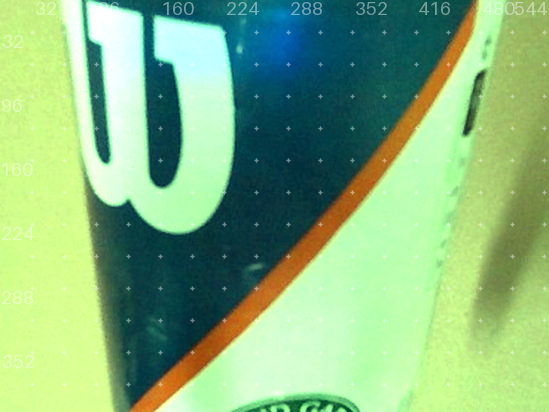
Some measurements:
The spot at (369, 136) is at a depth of 0.077 meters.
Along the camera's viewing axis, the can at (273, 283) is 0.086 meters out.
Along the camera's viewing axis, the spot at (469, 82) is 0.083 meters out.
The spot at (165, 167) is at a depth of 0.083 meters.
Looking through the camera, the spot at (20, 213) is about 0.182 meters away.
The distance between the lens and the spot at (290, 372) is 0.094 meters.
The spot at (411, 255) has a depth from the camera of 0.090 meters.
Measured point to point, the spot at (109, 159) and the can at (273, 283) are 0.031 meters apart.
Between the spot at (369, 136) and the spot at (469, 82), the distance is 0.018 meters.
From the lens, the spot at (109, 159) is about 0.090 meters away.
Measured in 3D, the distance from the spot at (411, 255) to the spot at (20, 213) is 0.135 meters.
